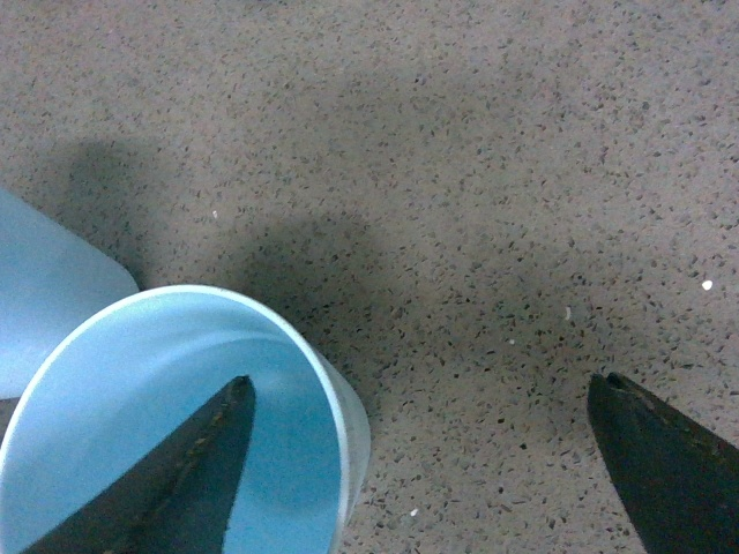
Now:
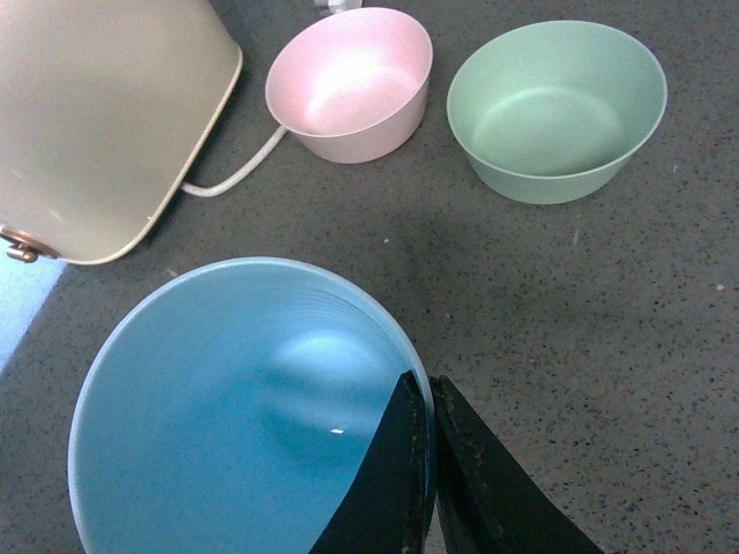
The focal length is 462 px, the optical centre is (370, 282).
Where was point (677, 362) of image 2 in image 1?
[442, 142]
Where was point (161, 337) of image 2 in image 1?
moved
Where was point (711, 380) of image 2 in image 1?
[479, 152]
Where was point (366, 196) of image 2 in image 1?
[79, 32]
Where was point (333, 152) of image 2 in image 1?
out of view
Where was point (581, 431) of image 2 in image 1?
[342, 242]
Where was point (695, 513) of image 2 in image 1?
[469, 300]
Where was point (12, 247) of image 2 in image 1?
out of view
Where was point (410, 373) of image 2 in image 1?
on the gripper
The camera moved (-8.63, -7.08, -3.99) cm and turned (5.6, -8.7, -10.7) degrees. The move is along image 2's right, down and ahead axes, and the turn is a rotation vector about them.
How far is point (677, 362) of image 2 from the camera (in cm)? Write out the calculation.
In image 1: (442, 142)
Lens distortion: small
Without the rotation = (442, 142) rotated by (-5.6, 8.7, 10.7) degrees = (535, 208)
Parallax in y = 208 - 362 = -154 px
Pixels from centre = 208 - 282 = -74 px
Depth = (focal length · move down - pixels from centre · move ahead) / parallax = (462 · (-7.08) - (-74) · (-3.99)) / (-154) = (-3270.96 - 295.26) / (-154) = -3566.22 / (-154) = 23.2 cm
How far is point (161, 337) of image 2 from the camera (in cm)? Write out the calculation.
In image 1: it moved, so can't triangulate
Depth ≈ 11.7 cm
